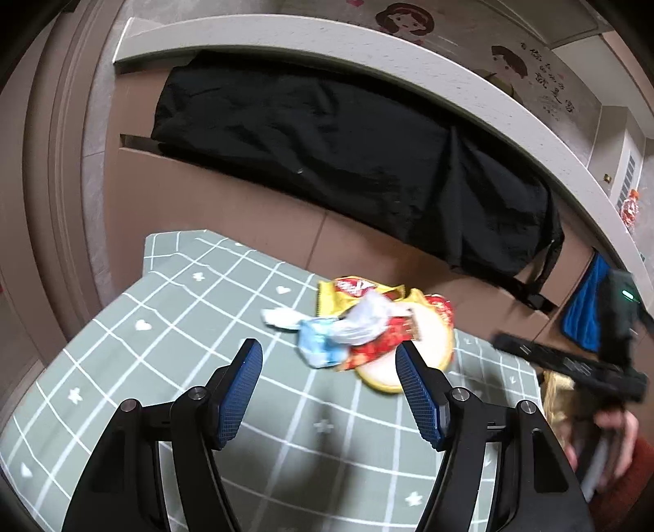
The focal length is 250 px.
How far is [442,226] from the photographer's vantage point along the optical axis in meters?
0.26

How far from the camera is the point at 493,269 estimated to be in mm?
300

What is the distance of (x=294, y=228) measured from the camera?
0.34 meters

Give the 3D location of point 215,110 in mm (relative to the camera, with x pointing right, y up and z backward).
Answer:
(-152, 224, -262)

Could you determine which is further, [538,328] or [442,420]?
[538,328]

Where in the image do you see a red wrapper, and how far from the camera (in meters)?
(380, 348), 0.232 meters

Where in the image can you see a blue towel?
(585, 311)

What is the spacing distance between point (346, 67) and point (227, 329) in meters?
0.32

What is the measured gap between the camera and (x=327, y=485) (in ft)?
0.45

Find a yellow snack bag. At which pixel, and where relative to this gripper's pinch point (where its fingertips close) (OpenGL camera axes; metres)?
(352, 291), offset (0.030, 0.016, -0.170)

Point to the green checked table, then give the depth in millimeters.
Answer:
(172, 344), 189 millimeters

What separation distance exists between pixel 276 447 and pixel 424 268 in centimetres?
28.5

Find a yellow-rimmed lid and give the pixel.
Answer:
(425, 352)

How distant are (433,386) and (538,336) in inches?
17.91

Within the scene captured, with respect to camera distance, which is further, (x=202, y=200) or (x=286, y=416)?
(x=202, y=200)

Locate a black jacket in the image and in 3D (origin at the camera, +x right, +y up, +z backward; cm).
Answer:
(348, 164), at (2.4, 12.8, -26.7)

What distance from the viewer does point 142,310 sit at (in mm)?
199

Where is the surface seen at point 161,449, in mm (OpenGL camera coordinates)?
(-116, -120, -114)

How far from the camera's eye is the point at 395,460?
0.17 meters

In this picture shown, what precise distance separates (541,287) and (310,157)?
377 millimetres

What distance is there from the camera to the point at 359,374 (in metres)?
0.23

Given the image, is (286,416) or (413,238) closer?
(286,416)

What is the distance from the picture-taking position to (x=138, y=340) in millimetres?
174
